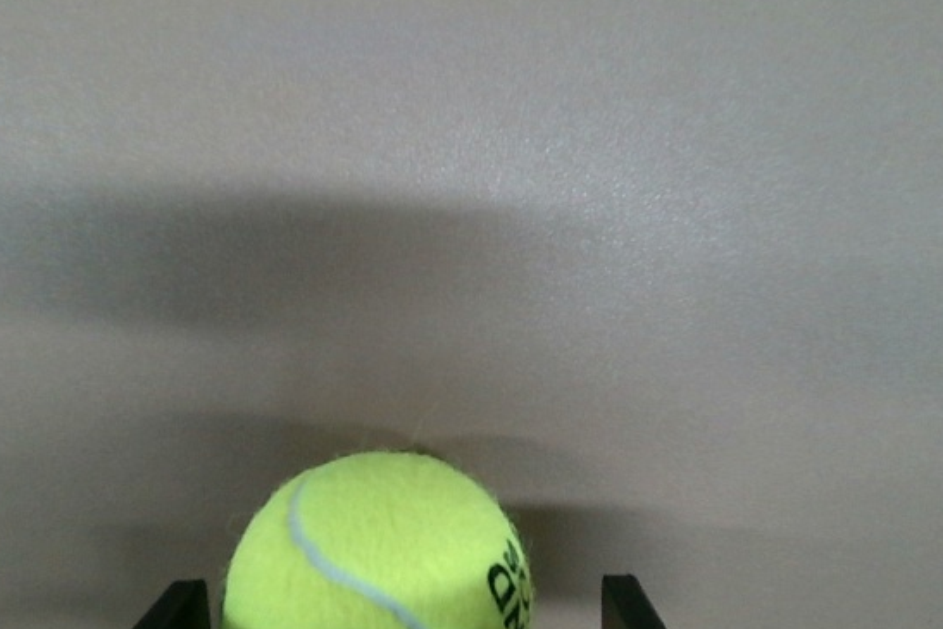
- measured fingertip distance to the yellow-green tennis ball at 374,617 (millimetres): 47
